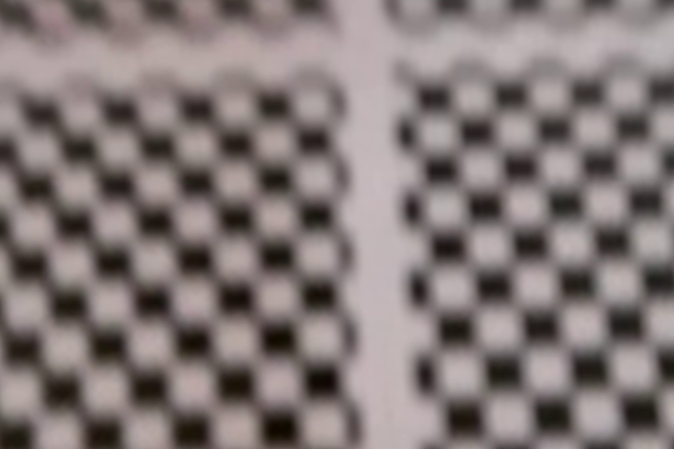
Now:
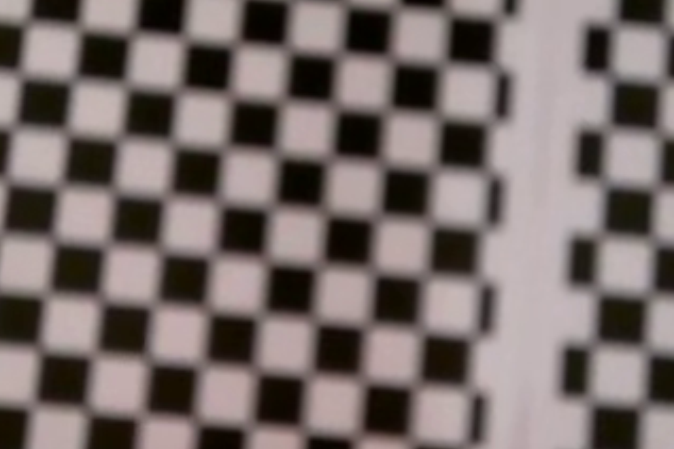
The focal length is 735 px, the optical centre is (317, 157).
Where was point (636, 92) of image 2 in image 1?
[454, 327]
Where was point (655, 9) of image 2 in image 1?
[459, 258]
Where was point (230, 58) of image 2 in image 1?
[123, 341]
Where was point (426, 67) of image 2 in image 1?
[284, 327]
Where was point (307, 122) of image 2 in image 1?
[190, 387]
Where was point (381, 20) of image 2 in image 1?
[244, 293]
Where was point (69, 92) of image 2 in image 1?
out of view
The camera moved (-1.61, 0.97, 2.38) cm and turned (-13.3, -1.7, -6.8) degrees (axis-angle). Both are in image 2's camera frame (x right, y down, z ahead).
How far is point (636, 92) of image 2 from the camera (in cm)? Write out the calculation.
In image 1: (454, 327)
Lens distortion: small
Without the rotation = (454, 327) rotated by (13.3, 1.7, 6.8) degrees = (462, 170)
Disparity in x = 462 - 636 = -174 px
Pixels from centre = 462 - 317 = 145 px
Depth = (focal length * move right - pixels from centre * move ahead) / disparity = (735 * (-1.61) - 145 * 2.38) / (-174) = (-1183.35 - 345.1) / (-174) = -1528.45 / (-174) = 8.8 cm
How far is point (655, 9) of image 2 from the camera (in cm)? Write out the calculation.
In image 1: (459, 258)
Lens distortion: small
Without the rotation = (459, 258) rotated by (13.3, 1.7, 6.8) degrees = (478, 104)
Disparity in x = 478 - 655 = -177 px
Pixels from centre = 478 - 317 = 161 px
Depth = (focal length * move right - pixels from centre * move ahead) / disparity = (735 * (-1.61) - 161 * 2.38) / (-177) = (-1183.35 - 383.18) / (-177) = -1566.53 / (-177) = 8.9 cm
